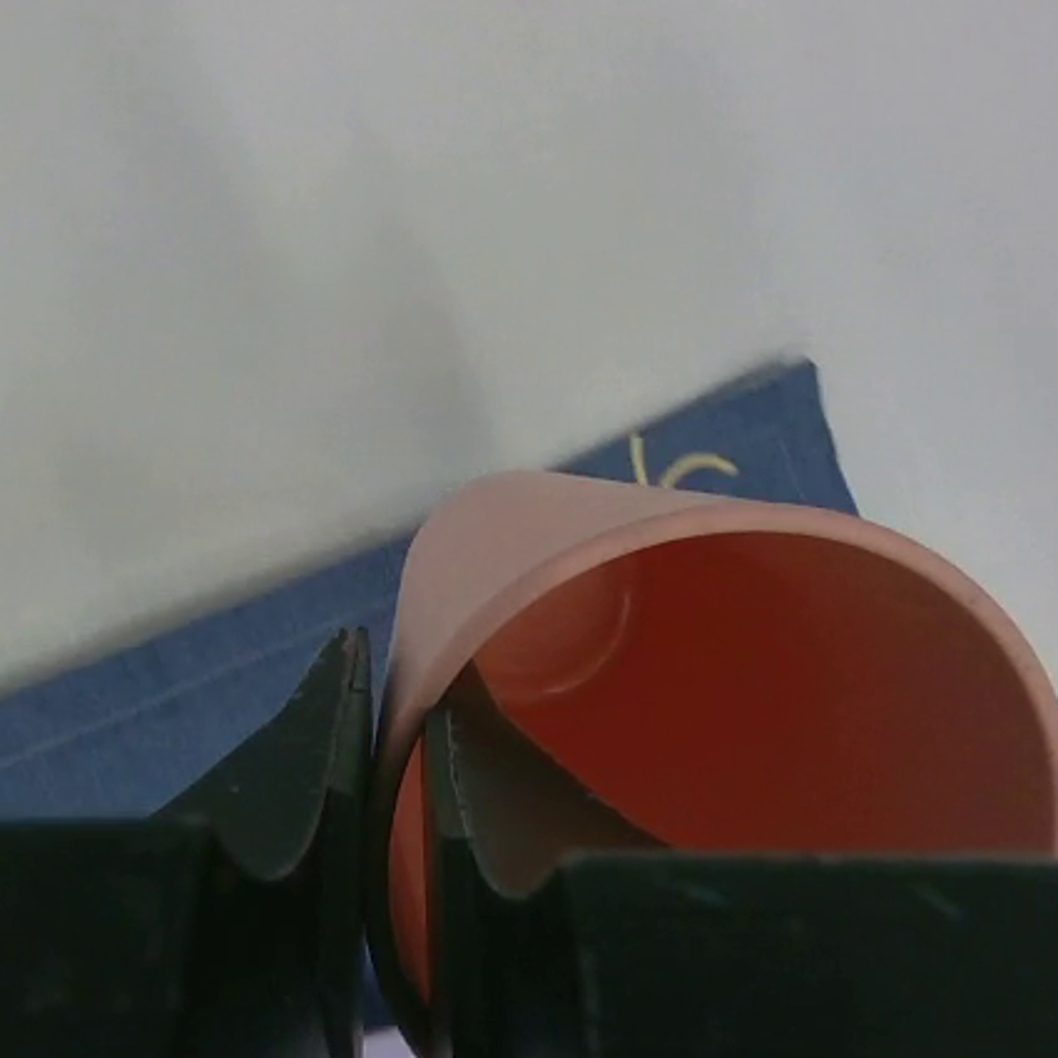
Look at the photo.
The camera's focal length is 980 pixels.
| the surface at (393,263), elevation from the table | 0 cm |
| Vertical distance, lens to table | 33 cm |
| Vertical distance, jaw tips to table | 18 cm |
